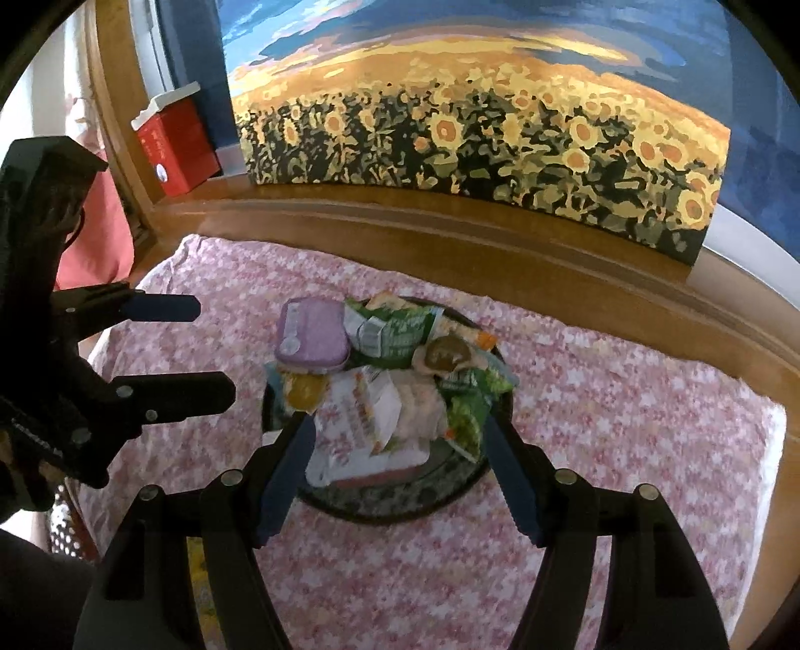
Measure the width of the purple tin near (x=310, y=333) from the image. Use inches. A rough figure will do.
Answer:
2 inches
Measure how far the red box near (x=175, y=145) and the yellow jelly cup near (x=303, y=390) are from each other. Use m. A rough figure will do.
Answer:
0.56 metres
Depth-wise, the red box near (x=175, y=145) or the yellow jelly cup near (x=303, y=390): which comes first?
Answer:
The yellow jelly cup
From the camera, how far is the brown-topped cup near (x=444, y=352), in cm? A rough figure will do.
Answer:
18 centimetres
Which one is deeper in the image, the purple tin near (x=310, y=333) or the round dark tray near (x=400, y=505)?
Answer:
The purple tin
